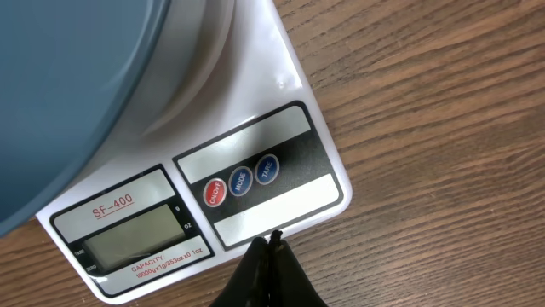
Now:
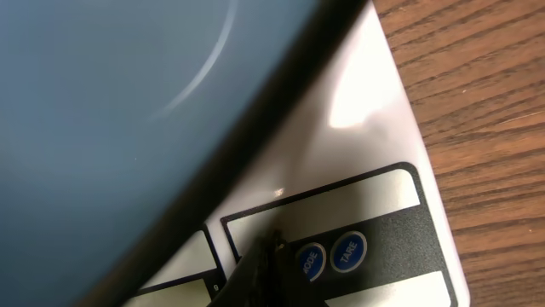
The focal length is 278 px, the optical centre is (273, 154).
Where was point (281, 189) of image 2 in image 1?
[213, 131]
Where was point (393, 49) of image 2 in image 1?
[290, 13]
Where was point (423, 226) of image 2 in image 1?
[315, 144]
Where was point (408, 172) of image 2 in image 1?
[300, 107]
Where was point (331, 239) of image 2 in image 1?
[254, 161]
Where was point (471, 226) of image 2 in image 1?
[357, 142]
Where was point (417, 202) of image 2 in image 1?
[309, 128]
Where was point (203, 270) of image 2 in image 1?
[166, 198]
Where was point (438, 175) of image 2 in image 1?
[331, 108]
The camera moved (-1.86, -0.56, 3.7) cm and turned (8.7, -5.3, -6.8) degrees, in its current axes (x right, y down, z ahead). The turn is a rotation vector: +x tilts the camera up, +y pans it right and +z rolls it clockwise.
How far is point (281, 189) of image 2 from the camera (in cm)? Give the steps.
In image 1: (213, 131)
Lens distortion: small
Without the rotation = (213, 131) rotated by (-8.7, 5.3, 6.8) degrees = (240, 168)
Disparity in x = 240 - 281 = -41 px
Pixels from centre = 240 - 273 = -33 px
Depth = (focal length * move right - pixels from centre * move ahead) / disparity = (278 * (-1.86) - (-33) * 3.7) / (-41) = (-517.08 - (-122.1)) / (-41) = -394.98 / (-41) = 9.6 cm
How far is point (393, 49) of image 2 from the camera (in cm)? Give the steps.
In image 1: (290, 13)
Lens distortion: small
Without the rotation = (290, 13) rotated by (-8.7, 5.3, 6.8) degrees = (328, 65)
Disparity in x = 328 - 393 = -65 px
Pixels from centre = 328 - 273 = 55 px
Depth = (focal length * move right - pixels from centre * move ahead) / disparity = (278 * (-1.86) - 55 * 3.7) / (-65) = (-517.08 - 203.5) / (-65) = -720.58 / (-65) = 11.1 cm
